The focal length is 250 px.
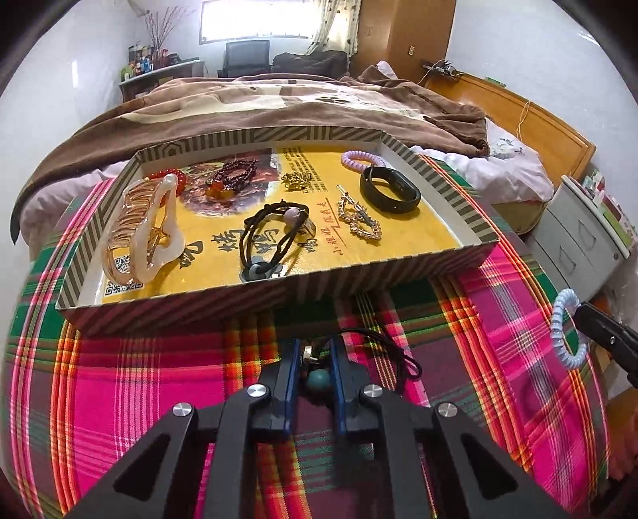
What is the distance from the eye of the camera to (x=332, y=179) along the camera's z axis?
23.8 centimetres

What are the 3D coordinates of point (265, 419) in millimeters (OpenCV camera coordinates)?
(-16, 45, 68)

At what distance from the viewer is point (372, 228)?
19.1 centimetres

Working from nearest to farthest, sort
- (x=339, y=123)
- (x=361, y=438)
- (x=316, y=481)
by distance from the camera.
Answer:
1. (x=361, y=438)
2. (x=316, y=481)
3. (x=339, y=123)

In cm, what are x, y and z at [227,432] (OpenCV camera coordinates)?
(-2.5, 4.4, 5.7)

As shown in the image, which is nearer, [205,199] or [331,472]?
[331,472]

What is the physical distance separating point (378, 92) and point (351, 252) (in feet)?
5.086

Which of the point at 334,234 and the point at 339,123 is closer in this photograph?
the point at 334,234

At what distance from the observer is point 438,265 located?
154 mm

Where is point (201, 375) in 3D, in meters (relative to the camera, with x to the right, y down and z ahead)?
(-0.061, 0.051, 0.113)

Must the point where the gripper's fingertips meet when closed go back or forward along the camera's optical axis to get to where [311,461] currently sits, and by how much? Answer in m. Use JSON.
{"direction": "back", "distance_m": 0.038}

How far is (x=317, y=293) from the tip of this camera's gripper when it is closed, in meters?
0.028

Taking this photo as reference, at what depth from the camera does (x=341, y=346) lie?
0.111m

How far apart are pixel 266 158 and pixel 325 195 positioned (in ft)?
0.332

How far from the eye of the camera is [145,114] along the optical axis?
45.0cm

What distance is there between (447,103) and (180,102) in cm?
128.5

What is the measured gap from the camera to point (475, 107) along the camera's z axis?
837 millimetres

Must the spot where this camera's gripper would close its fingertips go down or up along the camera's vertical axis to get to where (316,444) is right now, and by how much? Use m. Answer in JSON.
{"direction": "down", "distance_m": 0.044}

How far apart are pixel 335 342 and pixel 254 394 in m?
0.051

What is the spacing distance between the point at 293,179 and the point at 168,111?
0.637 m

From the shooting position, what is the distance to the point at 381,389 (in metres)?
0.077

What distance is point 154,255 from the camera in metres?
0.136

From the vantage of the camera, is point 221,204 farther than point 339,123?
No

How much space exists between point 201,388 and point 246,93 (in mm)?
946

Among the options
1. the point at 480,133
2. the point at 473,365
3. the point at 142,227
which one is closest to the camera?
the point at 142,227

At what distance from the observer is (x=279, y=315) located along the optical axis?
0.462ft

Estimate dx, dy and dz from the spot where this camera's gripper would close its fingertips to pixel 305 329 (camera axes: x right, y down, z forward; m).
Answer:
(-0.006, -0.007, 0.007)
